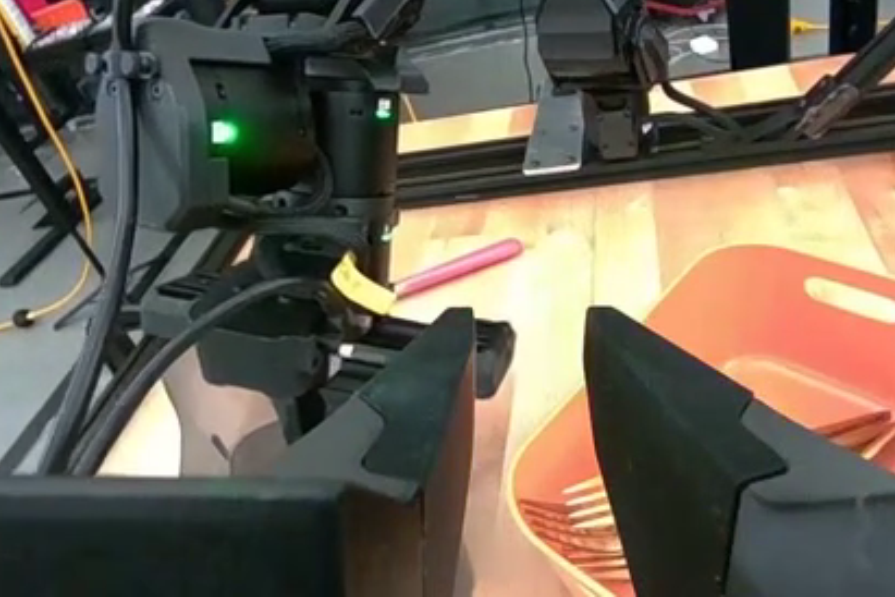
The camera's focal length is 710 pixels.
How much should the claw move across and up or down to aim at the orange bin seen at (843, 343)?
18.8 cm to the right and 13.4 cm down.
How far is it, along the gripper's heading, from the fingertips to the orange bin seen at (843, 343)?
The orange bin seen at (843, 343): 22.4 cm.
